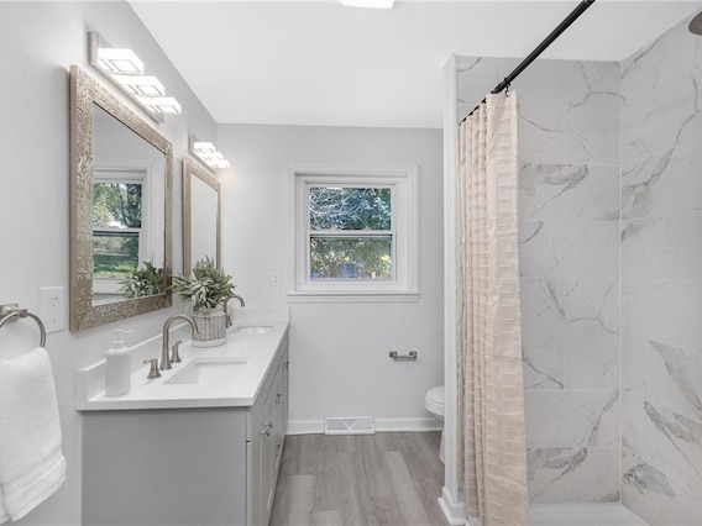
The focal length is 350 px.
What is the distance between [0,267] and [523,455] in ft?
5.97

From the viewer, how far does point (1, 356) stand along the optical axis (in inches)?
32.8

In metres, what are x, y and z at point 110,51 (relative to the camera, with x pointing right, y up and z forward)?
(-0.84, 0.74, 1.18)

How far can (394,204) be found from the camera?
2914 millimetres

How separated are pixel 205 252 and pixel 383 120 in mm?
1617

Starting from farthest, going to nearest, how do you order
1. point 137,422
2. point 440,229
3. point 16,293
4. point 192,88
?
point 440,229 > point 192,88 > point 137,422 > point 16,293

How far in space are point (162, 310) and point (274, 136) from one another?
1.60 metres

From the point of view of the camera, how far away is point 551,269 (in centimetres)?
182

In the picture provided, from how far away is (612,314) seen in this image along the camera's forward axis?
1846mm

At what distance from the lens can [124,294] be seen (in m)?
1.37

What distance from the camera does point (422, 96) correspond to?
226 centimetres

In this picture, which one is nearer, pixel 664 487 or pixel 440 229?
pixel 664 487

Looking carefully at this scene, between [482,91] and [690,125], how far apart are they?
2.85ft

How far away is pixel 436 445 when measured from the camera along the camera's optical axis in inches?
100

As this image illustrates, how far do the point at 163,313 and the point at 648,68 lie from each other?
268 centimetres

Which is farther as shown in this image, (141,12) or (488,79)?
(488,79)

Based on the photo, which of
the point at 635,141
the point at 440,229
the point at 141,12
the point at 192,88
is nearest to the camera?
the point at 141,12

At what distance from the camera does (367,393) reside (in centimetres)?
273

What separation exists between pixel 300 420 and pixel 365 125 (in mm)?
2346

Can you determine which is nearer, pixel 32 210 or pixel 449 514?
pixel 32 210

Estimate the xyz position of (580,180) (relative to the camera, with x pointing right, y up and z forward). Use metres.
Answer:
(1.17, 0.42, 1.83)

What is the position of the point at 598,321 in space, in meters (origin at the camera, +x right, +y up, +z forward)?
(1.27, -0.30, 1.84)

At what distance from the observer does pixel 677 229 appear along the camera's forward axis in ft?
5.23
